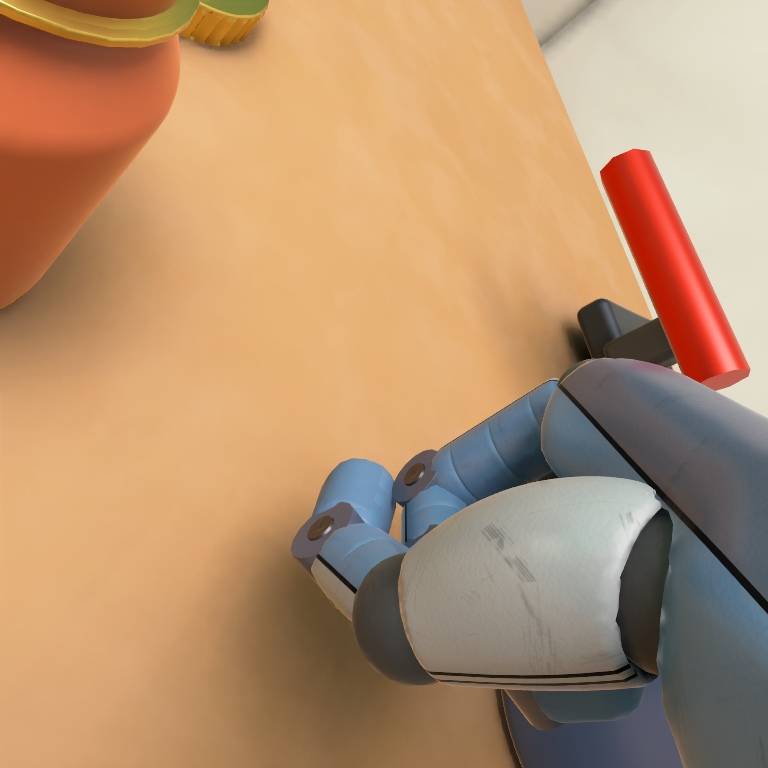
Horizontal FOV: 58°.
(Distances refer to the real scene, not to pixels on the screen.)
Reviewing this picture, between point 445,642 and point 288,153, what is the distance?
0.639 ft

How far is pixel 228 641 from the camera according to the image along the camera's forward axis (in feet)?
0.482

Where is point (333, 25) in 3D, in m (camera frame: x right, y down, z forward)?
(-0.023, -0.161, 0.308)

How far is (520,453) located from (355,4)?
291 millimetres

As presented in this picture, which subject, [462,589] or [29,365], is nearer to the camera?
[462,589]

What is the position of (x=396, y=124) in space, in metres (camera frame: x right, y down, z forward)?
(0.006, -0.117, 0.311)

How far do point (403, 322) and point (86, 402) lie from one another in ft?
0.410

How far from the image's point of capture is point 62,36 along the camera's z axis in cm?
8.5

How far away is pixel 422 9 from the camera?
15.76 inches

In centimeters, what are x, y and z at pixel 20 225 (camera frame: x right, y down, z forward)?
(-5.7, -2.5, 10.9)

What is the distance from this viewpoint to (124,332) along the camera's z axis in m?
0.161

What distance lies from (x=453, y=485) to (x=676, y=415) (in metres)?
0.051

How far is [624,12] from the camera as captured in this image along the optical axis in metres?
1.038

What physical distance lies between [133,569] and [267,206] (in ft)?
0.409

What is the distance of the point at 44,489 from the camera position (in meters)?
0.133

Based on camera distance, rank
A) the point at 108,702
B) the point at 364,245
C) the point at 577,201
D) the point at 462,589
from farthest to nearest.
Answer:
the point at 577,201
the point at 364,245
the point at 108,702
the point at 462,589

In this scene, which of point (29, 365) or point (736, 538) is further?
point (29, 365)

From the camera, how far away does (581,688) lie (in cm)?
8.2

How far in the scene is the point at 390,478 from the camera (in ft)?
0.469

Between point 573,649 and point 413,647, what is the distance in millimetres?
23

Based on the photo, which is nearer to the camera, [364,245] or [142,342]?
[142,342]

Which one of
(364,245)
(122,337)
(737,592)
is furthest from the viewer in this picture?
(364,245)

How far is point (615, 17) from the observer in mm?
1047
